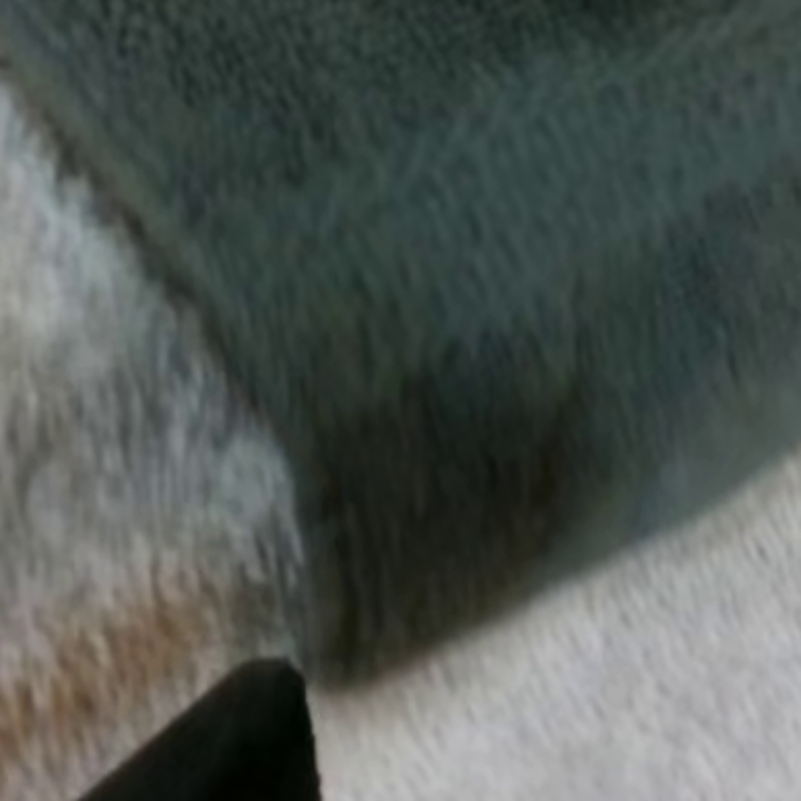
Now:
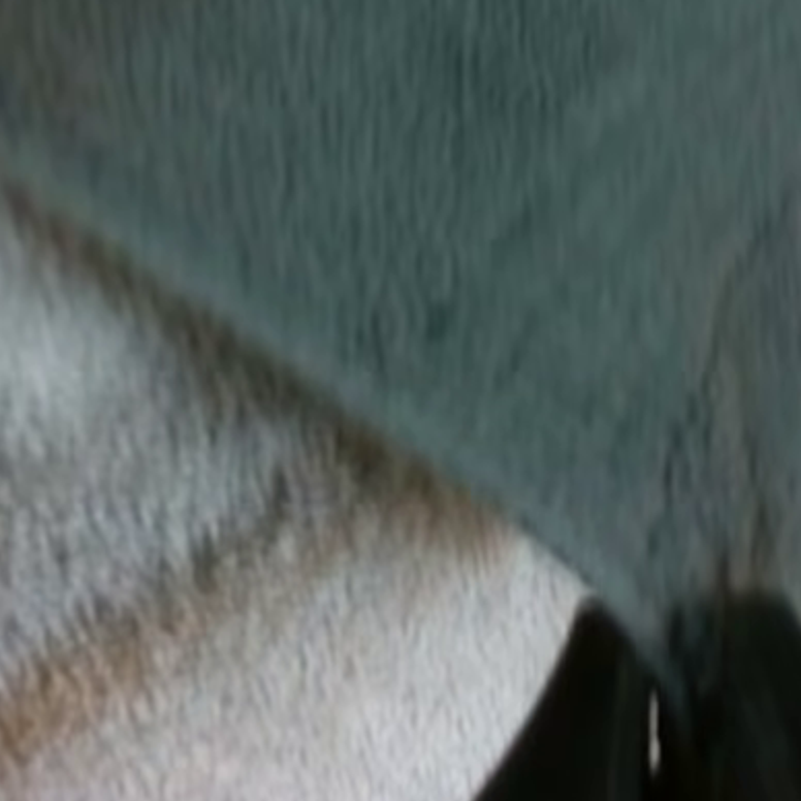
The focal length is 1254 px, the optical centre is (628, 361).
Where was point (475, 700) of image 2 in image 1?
out of view
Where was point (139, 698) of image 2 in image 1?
out of view
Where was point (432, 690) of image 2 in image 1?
out of view
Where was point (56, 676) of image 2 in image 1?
out of view
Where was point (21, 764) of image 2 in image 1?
out of view
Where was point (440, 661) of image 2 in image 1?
out of view
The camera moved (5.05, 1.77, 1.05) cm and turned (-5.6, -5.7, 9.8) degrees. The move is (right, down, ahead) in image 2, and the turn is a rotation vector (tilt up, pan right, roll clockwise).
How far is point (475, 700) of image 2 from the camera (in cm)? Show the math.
In image 1: out of view, so can't triangulate
Depth by eye: about 18.4 cm
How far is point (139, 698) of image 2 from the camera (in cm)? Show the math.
In image 1: out of view, so can't triangulate
Depth by eye: about 15.5 cm
